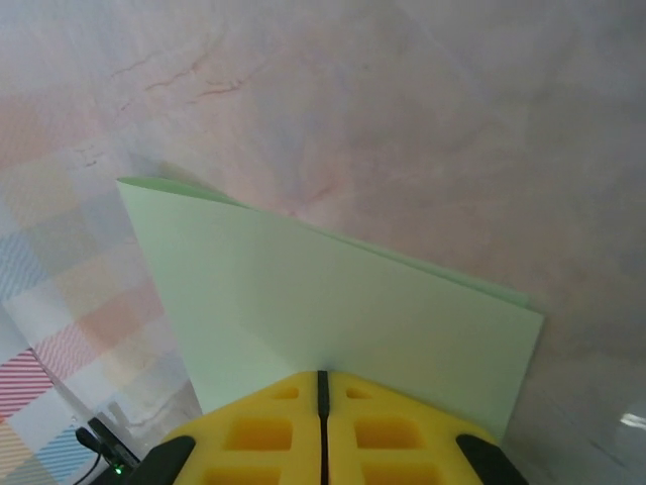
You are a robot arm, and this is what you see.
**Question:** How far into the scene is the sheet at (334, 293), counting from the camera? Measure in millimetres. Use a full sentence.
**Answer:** The sheet at (334, 293) lies at roughly 75 millimeters from the camera.

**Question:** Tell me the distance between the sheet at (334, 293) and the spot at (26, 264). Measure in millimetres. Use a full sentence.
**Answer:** The sheet at (334, 293) and the spot at (26, 264) sit about 282 millimeters from each other.

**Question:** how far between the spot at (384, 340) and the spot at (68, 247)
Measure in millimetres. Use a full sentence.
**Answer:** From the spot at (384, 340) to the spot at (68, 247) it is 168 millimeters.

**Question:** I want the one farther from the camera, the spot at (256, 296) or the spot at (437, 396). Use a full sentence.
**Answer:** In this photo, of the spot at (256, 296) and the spot at (437, 396), the more distant one is the spot at (256, 296).

